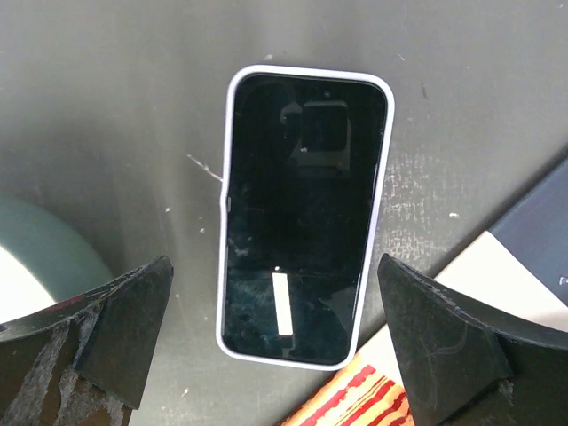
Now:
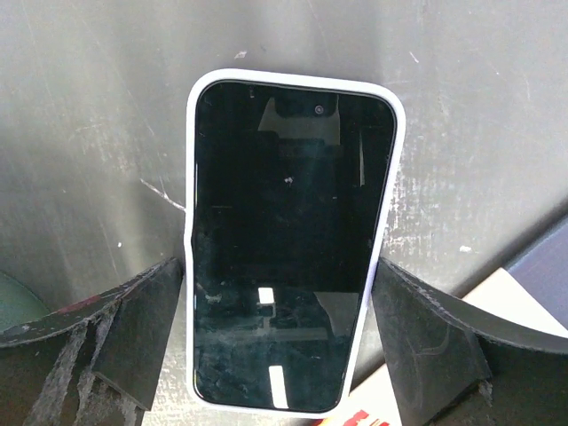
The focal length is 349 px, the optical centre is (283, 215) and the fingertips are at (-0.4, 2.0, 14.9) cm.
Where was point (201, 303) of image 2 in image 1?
[231, 256]
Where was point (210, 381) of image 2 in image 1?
[236, 331]
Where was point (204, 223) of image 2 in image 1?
[237, 187]
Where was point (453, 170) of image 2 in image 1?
[439, 146]
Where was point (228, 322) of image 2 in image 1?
[253, 275]
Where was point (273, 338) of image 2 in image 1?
[291, 290]
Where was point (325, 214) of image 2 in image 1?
[332, 179]
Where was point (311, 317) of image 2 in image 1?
[323, 270]
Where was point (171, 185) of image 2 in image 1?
[212, 159]
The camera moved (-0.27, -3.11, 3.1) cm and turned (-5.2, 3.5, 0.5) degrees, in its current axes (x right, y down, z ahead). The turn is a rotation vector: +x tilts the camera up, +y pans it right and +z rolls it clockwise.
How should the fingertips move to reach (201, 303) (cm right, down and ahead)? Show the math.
In image 1: (231, 256)
Lens distortion: small
With the camera's turn undone = (231, 256) rotated by (5.2, -3.5, -0.5) degrees = (210, 225)
Parallax in y = 225 − 303 = -78 px
Pixels from centre = 225 − 215 = 10 px
Depth = (focal length × move down − pixels from centre × move ahead) / parallax = (349 × (-3.11) − 10 × 3.1) / (-78) = (-1085.39 − 31) / (-78) = -1116.39 / (-78) = 14.3 cm
Right of the camera = (x − centre x) × depth / focal length = (201 − 283) × 14.3 / 349 = -3.4 cm
Down from the camera = (y − centre y) × depth / focal length = (303 − 215) × 14.3 / 349 = 3.6 cm
Offset = (right, down, depth) − fingertips = (-3.4, 3.6, 14.3) − (-0.4, 2.0, 14.9) = (-3.0, 1.6, -0.6) cm
Is that point where the fingertips would close? maybe
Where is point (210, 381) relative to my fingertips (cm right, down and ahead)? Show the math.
In image 1: (236, 331)
Lens distortion: small
With the camera's turn undone = (236, 331) rotated by (5.2, -3.5, -0.5) degrees = (216, 298)
Parallax in y = 298 − 381 = -83 px
Pixels from centre = 298 − 215 = 83 px
Depth = (focal length × move down − pixels from centre × move ahead) / parallax = (349 × (-3.11) − 83 × 3.1) / (-83) = (-1085.39 − 257.3) / (-83) = -1342.69 / (-83) = 16.2 cm
Right of the camera = (x − centre x) × depth / focal length = (210 − 283) × 16.2 / 349 = -3.4 cm
Down from the camera = (y − centre y) × depth / focal length = (381 − 215) × 16.2 / 349 = 7.7 cm
Offset = (right, down, depth) − fingertips = (-3.4, 7.7, 16.2) − (-0.4, 2.0, 14.9) = (-3.0, 5.7, 1.3) cm
Is that point where the fingertips would close? no
